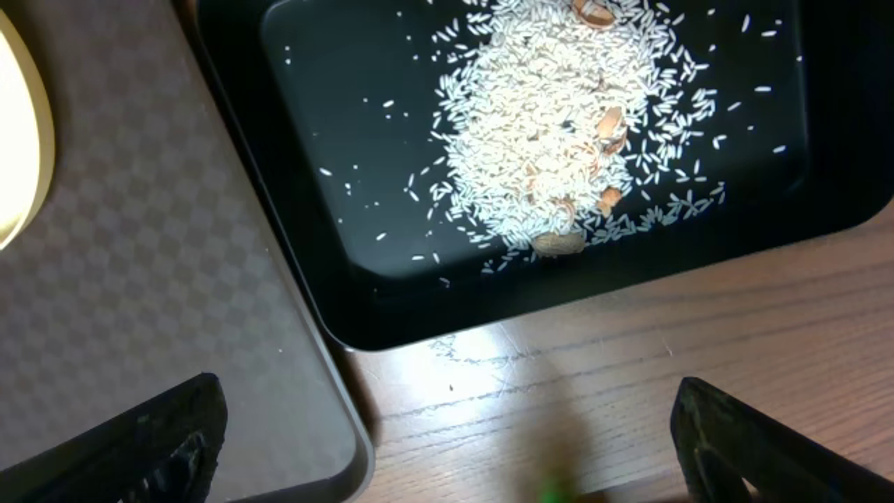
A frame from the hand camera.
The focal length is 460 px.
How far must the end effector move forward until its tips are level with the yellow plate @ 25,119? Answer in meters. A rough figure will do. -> 0.17 m
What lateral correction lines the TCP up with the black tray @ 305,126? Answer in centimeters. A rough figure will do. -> 7 cm to the left
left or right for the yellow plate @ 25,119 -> left
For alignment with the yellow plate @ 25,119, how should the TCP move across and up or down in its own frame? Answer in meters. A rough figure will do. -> 0.22 m to the left, 0.04 m up
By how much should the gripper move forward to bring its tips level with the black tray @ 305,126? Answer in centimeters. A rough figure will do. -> 17 cm
